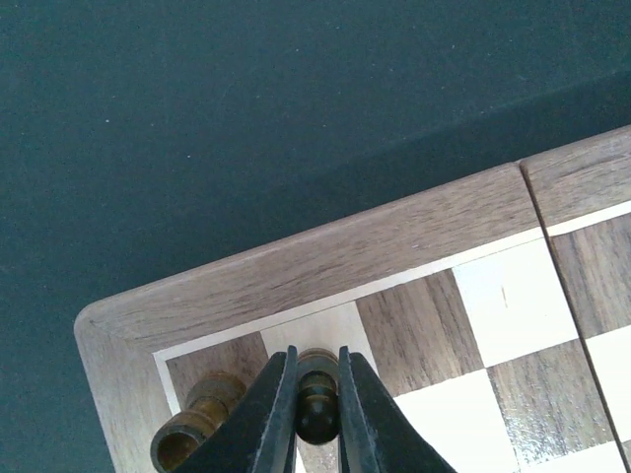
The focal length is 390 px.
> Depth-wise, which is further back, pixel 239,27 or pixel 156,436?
Pixel 239,27 is more distant.
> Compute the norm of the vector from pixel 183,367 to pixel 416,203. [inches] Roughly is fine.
Roughly 3 in.
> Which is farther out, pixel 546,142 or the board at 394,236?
The farther one is pixel 546,142.
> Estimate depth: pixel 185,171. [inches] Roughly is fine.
That's 6 in.
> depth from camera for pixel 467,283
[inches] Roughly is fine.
That's 4 in.
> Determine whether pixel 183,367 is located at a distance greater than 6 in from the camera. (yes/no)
no
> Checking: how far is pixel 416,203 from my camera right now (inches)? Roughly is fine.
4 in or so.
